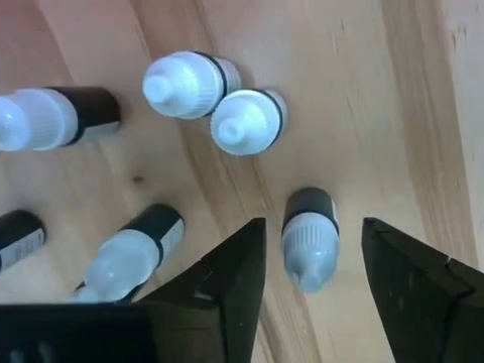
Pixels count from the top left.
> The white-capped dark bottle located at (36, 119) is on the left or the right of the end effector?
Going by the photo, left.
